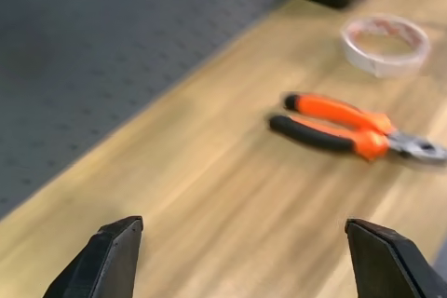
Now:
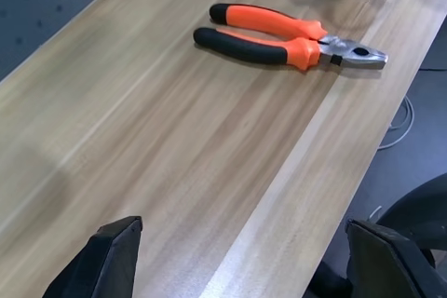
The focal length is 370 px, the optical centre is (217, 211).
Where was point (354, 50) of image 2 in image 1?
[420, 146]
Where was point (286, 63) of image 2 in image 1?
[354, 153]
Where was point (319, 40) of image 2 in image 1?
[386, 133]
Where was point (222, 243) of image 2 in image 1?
out of view
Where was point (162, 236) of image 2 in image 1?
out of view
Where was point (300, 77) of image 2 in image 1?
[366, 167]
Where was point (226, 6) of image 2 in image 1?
[299, 96]
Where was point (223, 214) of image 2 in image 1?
[287, 293]
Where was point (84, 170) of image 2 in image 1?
[159, 236]
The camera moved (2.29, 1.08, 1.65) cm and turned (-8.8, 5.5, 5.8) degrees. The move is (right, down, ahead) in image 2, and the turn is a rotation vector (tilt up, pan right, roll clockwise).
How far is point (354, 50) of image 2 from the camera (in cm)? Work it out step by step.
Match in image 1: (420, 146)
Lens distortion: small
Without the rotation = (420, 146) rotated by (8.8, -5.5, -5.8) degrees = (373, 71)
Shift in y = 71 - 50 = 21 px
Pixels from centre = 71 - 211 = -140 px
Depth = (focal length × move down - pixels from centre × move ahead) / shift = (370 × 1.08 - (-140) × 1.65) / 21 = (399.6 - (-231)) / 21 = 630.6 / 21 = 30.0 cm
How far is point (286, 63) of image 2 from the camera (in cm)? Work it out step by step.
Match in image 1: (354, 153)
Lens distortion: small
Without the rotation = (354, 153) rotated by (8.8, -5.5, -5.8) degrees = (310, 83)
Shift in x = 310 - 286 = 24 px
Pixels from centre = 310 - 217 = 93 px
Depth = (focal length × move right - pixels from centre × move ahead) / shift = (370 × 2.29 - 93 × 1.65) / 24 = (847.3 - 153.45) / 24 = 693.85 / 24 = 28.9 cm
